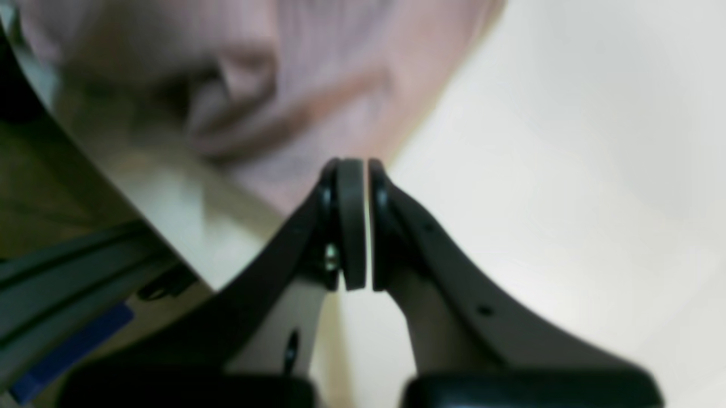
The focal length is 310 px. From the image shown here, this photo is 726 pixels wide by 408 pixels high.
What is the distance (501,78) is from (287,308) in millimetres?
186

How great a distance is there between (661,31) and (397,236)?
0.249 meters

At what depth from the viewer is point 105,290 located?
250 mm

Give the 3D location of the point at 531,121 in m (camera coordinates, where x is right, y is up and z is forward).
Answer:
(0.105, 0.052, 0.194)

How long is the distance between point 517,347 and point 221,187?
0.164 meters

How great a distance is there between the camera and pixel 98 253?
271 millimetres

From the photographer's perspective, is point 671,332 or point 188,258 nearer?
point 188,258

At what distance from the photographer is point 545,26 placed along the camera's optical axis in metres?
0.186

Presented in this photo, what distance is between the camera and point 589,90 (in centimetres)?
19.6

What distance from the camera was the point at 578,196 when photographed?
207 mm

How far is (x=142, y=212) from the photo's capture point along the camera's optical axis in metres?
0.169

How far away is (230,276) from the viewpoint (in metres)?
0.181

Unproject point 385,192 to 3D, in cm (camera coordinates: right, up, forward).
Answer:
(0.7, 0.4, 9.5)

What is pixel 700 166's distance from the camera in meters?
0.215

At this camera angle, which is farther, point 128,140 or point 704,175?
point 704,175

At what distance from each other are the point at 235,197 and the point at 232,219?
0.041 feet

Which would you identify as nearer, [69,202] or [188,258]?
[188,258]
